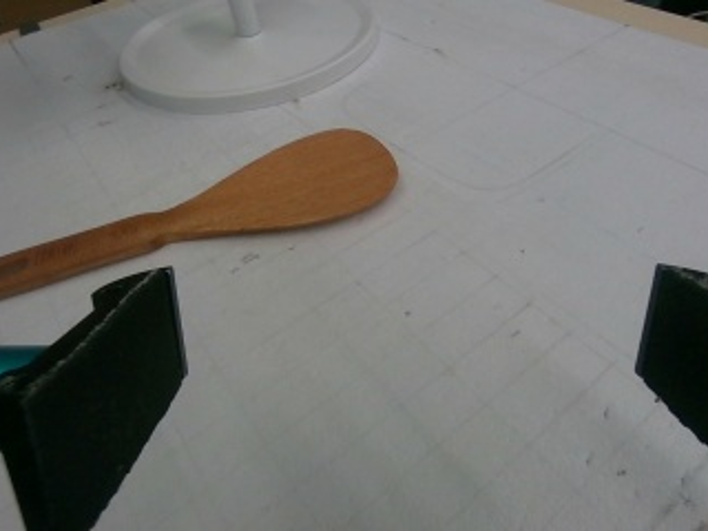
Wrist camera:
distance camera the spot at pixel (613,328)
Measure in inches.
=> Somewhere near 7.5 inches.
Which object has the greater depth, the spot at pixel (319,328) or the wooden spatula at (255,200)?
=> The wooden spatula at (255,200), it's more distant.
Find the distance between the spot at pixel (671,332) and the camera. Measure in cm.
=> Approximately 8.3 centimetres.
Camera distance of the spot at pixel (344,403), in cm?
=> The spot at pixel (344,403) sits about 18.1 centimetres away.
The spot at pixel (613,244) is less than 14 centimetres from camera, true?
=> No
